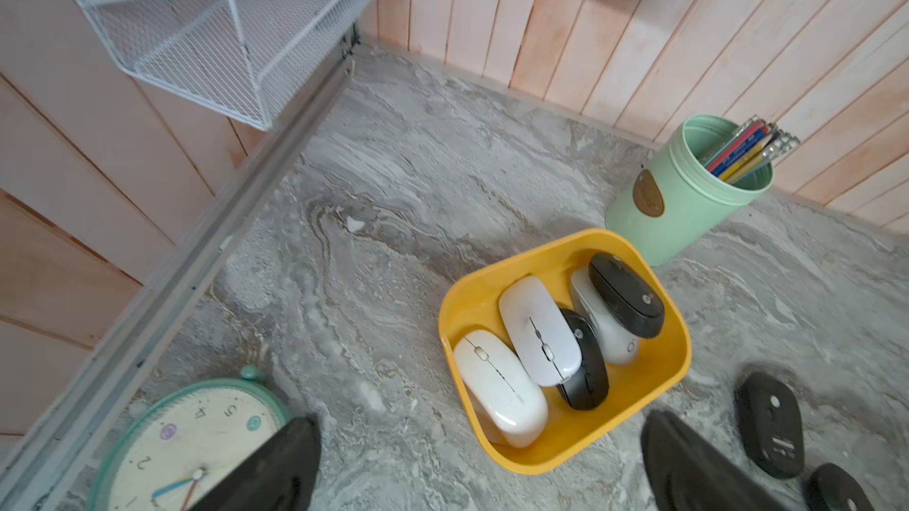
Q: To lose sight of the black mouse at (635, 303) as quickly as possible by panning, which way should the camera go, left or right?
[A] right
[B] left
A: B
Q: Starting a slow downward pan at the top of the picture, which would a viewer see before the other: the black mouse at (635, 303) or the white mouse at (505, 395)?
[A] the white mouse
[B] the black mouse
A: B
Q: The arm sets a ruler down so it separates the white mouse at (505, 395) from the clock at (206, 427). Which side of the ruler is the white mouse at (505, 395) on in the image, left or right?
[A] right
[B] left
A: A
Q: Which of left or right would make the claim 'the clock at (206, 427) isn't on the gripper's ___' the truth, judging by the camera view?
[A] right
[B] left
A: A
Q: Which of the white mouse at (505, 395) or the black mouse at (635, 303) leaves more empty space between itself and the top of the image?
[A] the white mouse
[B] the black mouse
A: A
